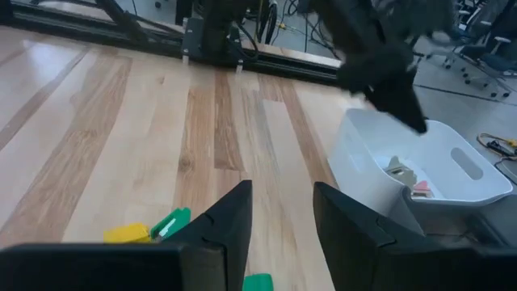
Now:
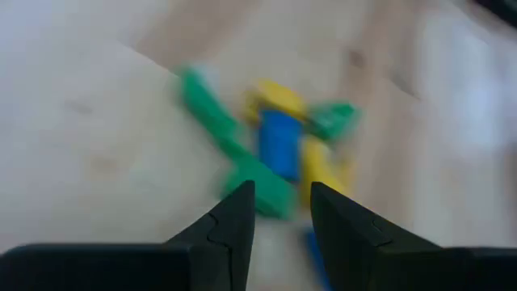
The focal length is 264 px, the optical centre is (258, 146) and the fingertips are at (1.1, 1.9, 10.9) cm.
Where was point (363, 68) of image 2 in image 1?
[189, 170]
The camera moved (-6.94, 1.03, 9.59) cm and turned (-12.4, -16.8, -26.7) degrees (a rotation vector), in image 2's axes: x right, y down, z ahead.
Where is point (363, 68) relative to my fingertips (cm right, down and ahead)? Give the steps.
Same point in image 1: (189, 170)
Lens distortion: small
Without the rotation = (189, 170) rotated by (12.4, 16.8, 26.7) degrees = (275, 99)
Parallax in x = 275 - 363 = -88 px
Pixels from centre = 275 - 258 = 17 px
Depth = (focal length * move right - pixels from centre * move ahead) / parallax = (264 * (-6.94) - 17 * 9.59) / (-88) = (-1832.16 - 163.03) / (-88) = -1995.19 / (-88) = 22.7 cm
Right of the camera = (x - centre x) * depth / focal length = (363 - 258) * 22.7 / 264 = 9.0 cm
Down from the camera = (y - centre y) * depth / focal length = (68 - 146) * 22.7 / 264 = -6.7 cm
Offset = (right, down, depth) - fingertips = (9.0, -6.7, 22.7) - (1.1, 1.9, 10.9) = (7.9, -8.6, 11.8) cm
Would closing now pinch that exact spot? no
